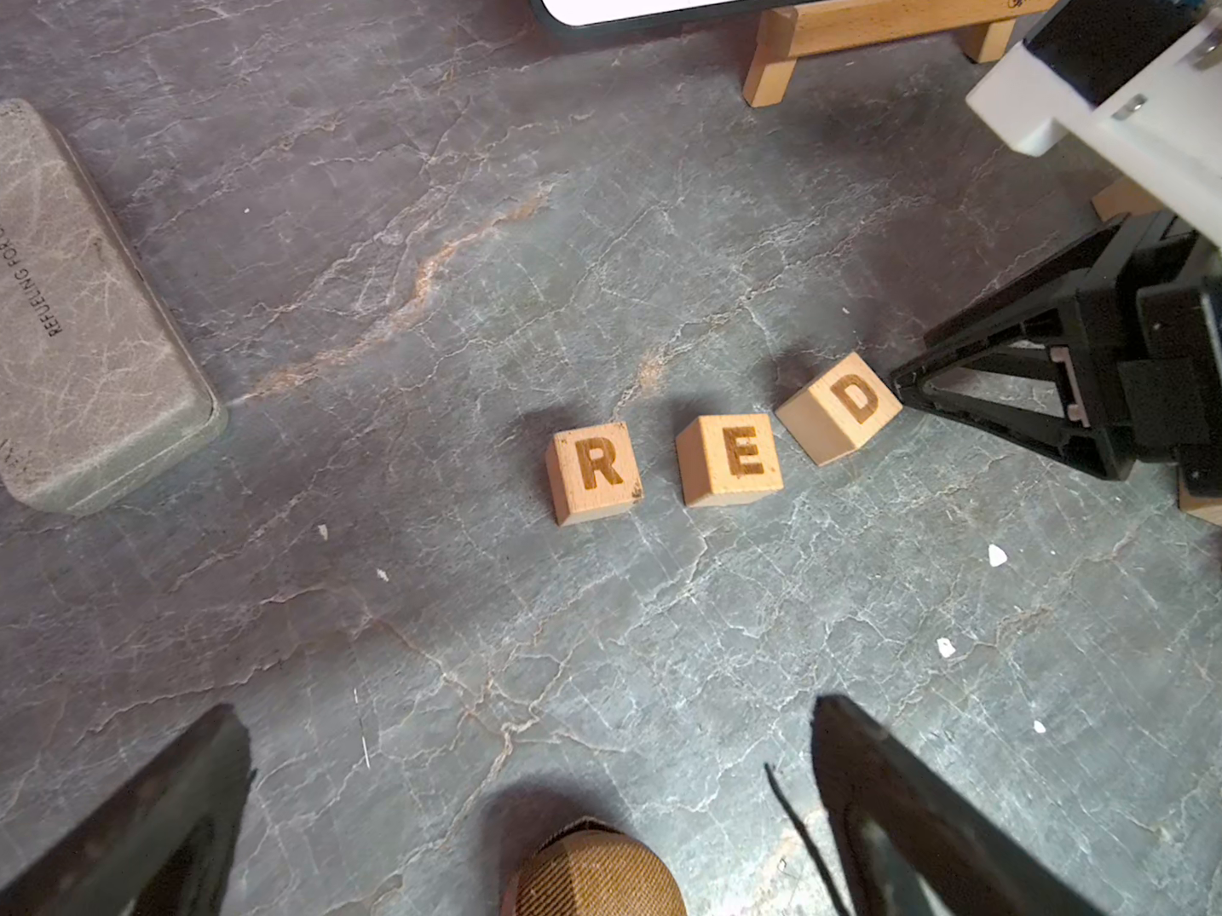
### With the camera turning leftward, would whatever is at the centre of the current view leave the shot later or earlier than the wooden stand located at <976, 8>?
later

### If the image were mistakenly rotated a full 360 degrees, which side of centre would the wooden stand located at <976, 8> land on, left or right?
right

